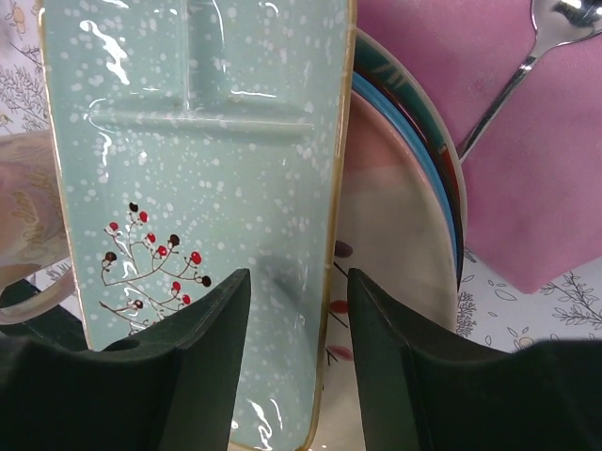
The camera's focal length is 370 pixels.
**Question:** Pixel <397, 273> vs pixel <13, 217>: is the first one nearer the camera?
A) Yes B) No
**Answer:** A

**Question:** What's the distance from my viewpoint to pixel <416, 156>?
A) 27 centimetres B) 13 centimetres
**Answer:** B

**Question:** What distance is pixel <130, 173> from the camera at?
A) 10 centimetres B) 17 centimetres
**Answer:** B

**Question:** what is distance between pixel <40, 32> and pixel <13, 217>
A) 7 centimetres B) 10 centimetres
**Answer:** B

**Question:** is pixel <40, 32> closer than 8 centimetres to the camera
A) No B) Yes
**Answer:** A

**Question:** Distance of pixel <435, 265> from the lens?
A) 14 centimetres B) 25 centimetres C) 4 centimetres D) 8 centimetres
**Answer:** A

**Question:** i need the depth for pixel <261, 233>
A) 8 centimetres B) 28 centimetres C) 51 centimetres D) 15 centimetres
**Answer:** D

